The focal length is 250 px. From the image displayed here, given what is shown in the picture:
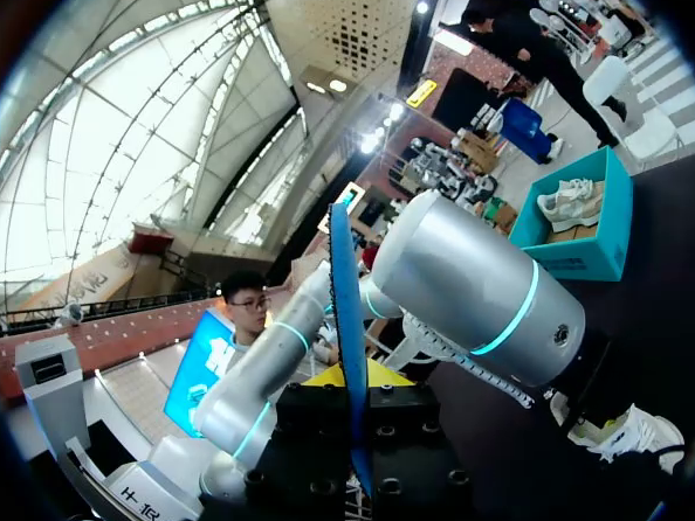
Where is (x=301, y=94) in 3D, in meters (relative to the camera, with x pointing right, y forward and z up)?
(-1.325, 5.602, 4.612)

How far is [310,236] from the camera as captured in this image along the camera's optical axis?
7.749m

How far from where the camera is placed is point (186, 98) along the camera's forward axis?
2.988 m

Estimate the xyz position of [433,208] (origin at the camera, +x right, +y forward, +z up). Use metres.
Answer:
(0.060, 0.162, 0.037)

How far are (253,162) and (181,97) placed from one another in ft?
9.372

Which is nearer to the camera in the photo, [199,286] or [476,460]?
[476,460]

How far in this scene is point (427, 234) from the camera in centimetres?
15.7

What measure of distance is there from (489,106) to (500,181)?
2.817m

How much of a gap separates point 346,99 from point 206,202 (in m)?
4.460

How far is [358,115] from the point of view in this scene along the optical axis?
594.7 cm

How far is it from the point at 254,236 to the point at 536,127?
23.893 ft

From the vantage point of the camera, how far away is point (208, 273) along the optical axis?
5.703 metres

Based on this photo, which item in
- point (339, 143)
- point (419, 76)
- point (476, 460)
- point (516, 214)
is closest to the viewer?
point (476, 460)

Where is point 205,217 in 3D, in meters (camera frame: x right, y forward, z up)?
(-3.608, 5.446, 1.105)

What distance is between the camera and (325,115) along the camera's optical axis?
5.948 meters

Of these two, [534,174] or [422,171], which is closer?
[534,174]

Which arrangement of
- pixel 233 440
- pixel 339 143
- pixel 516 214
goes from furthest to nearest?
pixel 339 143
pixel 516 214
pixel 233 440

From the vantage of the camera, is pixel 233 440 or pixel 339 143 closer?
pixel 233 440

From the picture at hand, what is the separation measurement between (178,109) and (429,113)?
5.836 metres

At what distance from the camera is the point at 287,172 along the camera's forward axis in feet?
22.239

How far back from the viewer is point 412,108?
17.966 feet

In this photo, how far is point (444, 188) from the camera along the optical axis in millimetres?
4633

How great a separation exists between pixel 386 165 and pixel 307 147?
2320mm
